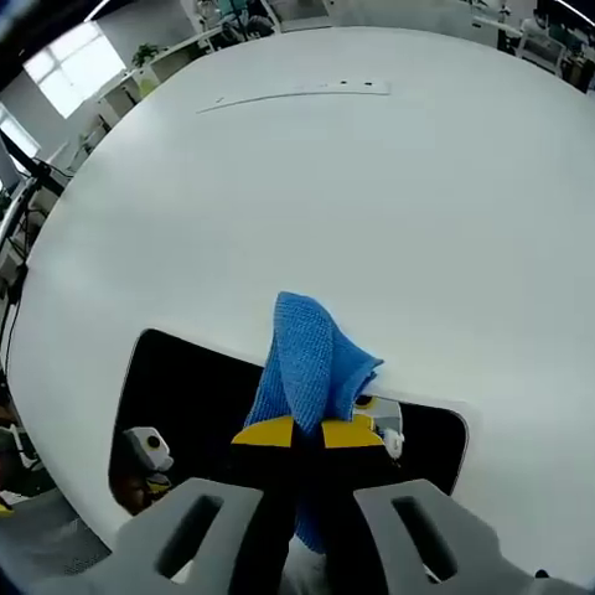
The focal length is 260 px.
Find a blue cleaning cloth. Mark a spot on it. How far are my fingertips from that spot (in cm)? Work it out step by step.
Where the fingertips would meet: at (316, 408), depth ≈ 12.8 cm
Blue cleaning cloth: at (316, 372), depth ≈ 10.9 cm
Forward = object depth - fingertip depth = 10.9 - 12.8 = -1.9 cm
Right of the fingertips ≈ -0.2 cm
Down from the fingertips ≈ -2.5 cm
Total distance = √(forward² + right² + down²) = √((-1.9)² + (-0.2)² + (-2.5)²) = 3.1 cm
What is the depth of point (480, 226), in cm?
14.7
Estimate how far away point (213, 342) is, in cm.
16.4
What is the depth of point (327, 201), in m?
0.184
